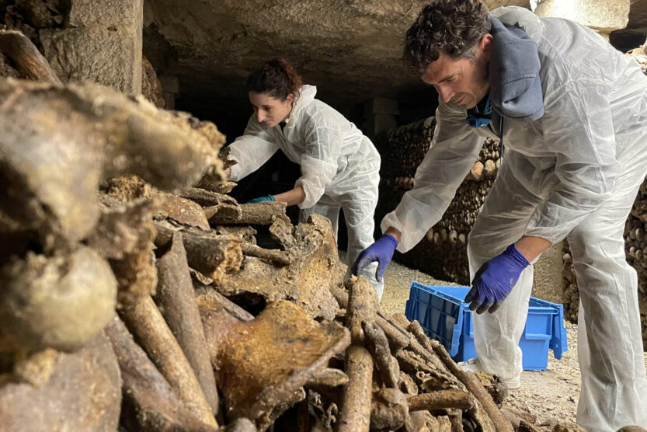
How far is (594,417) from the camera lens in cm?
191

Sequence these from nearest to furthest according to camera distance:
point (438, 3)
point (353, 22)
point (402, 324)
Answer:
point (402, 324) → point (438, 3) → point (353, 22)

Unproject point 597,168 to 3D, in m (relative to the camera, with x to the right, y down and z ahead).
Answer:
(0.92, -0.16, 1.73)

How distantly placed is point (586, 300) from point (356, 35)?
3.14 meters

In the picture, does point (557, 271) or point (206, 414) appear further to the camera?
point (557, 271)

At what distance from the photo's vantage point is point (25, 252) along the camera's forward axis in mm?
369

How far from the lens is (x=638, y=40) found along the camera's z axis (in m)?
4.96

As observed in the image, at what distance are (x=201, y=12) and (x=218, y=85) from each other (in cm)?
234

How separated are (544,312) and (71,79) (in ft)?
8.67

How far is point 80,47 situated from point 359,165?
1756mm

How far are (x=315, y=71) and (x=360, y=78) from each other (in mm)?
585

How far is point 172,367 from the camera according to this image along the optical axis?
0.56m

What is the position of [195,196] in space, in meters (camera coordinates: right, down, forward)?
(-0.27, -0.04, 1.12)

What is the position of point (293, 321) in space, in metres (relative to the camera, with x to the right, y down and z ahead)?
(-0.05, 0.16, 0.79)

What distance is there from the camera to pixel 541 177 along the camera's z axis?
2.13 metres

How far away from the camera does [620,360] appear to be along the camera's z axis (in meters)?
1.89

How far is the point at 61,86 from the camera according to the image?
1.18 ft

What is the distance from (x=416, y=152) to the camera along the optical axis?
6.07 m

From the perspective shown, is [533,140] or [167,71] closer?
[533,140]

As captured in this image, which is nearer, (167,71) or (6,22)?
(6,22)

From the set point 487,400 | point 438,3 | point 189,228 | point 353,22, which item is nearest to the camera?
point 189,228

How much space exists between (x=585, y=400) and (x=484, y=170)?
3.13 meters

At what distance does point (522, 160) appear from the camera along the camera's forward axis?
2242 millimetres
